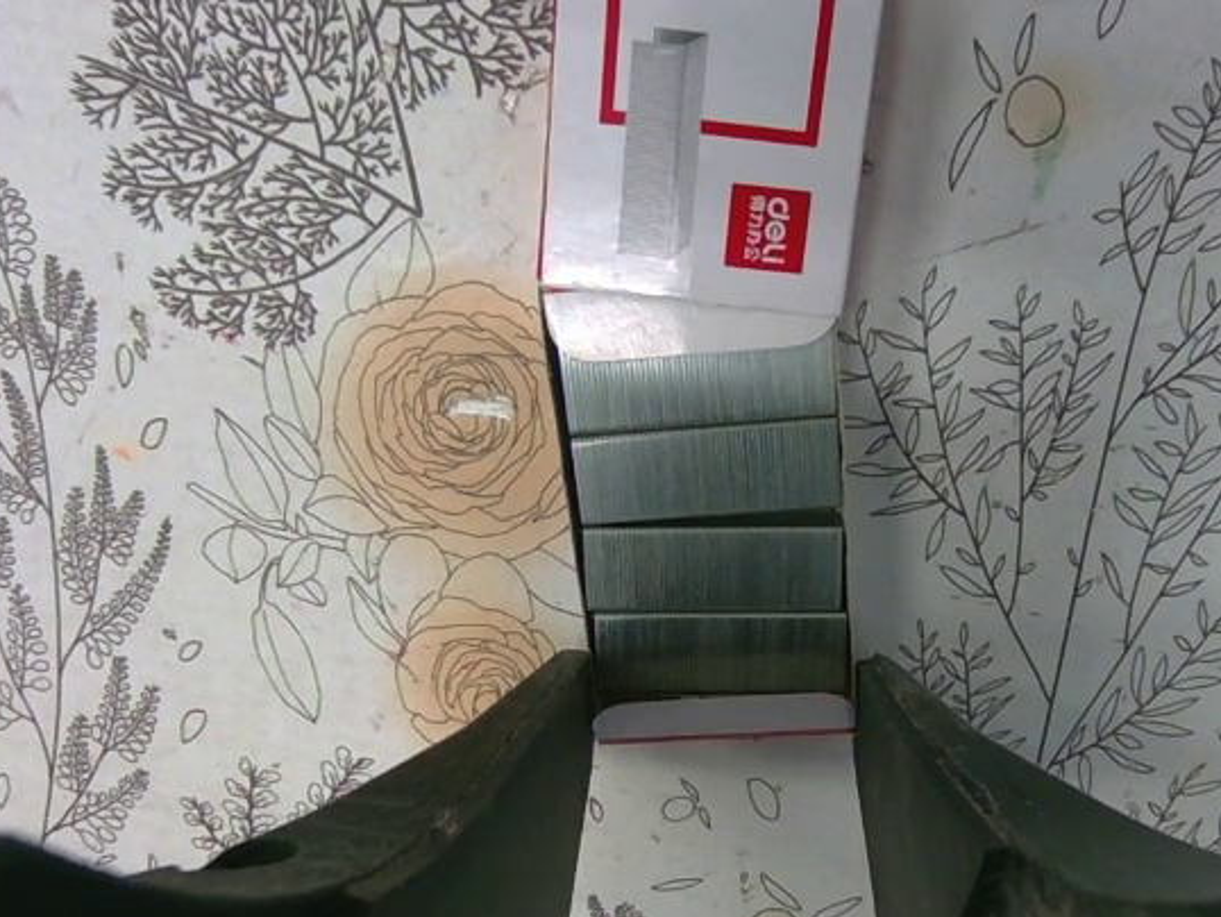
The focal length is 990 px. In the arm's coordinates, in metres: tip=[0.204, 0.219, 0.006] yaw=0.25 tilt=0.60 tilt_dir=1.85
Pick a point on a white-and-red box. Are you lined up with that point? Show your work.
White-and-red box: at (706, 89)
Going straight down, the gripper lands at: (721, 676)
Error right in the image ≈ 0.000 m
Error up in the image ≈ 0.081 m
Image right, in the arm's axes = (cos(yaw), sin(yaw)) = (cos(0.25), sin(0.25)) = (0.969, 0.247)
Image up, in the arm's axes = (-sin(yaw), cos(yaw)) = (-0.247, 0.969)
Move = error right × image right + error up × image up = 0.000 × (0.969, 0.247) + 0.081 × (-0.247, 0.969) = (-0.020, 0.078) m
New position = tip + move = (0.204, 0.219) + (-0.020, 0.078) = (0.184, 0.297) m
Length of the move = √((-0.020)² + 0.078²) = 0.081 m
Lined up (within 0.02 m)? 0.081 ≥ 0.02, so no
